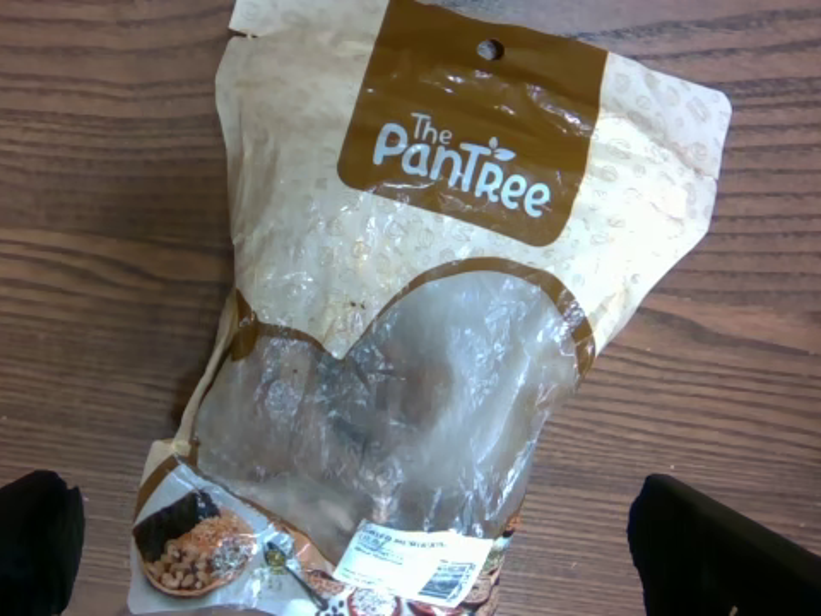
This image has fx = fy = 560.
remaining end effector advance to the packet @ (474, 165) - 3.6 inches
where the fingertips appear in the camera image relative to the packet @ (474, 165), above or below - below
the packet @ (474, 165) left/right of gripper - right
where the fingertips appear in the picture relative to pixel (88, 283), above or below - below
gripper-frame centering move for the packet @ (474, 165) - right by 1.6 inches, then up by 1.5 inches
